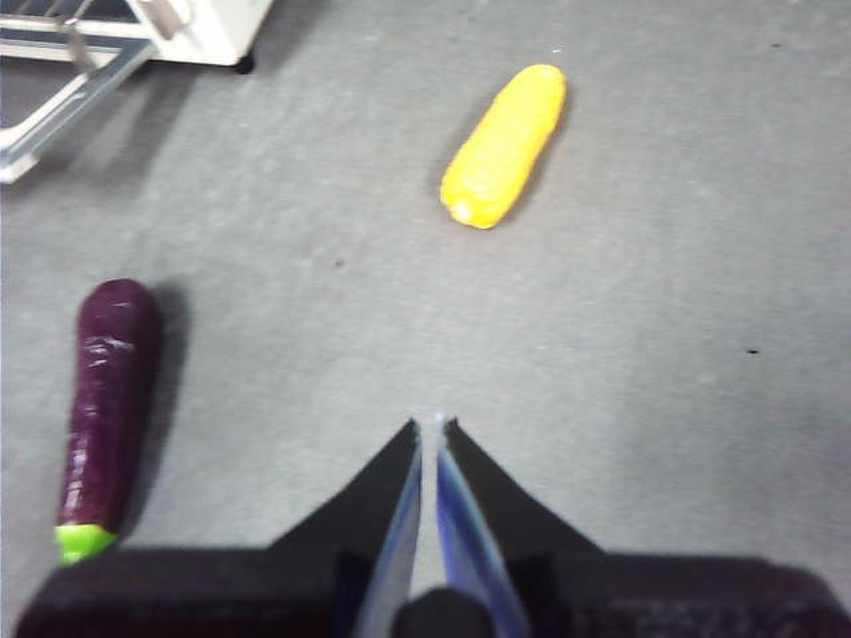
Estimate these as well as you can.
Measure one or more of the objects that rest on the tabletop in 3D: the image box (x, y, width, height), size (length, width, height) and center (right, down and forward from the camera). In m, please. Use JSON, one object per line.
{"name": "yellow corn cob", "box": [440, 64, 126, 165], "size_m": [0.121, 0.041, 0.041], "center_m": [0.054, -0.107, 0.379]}

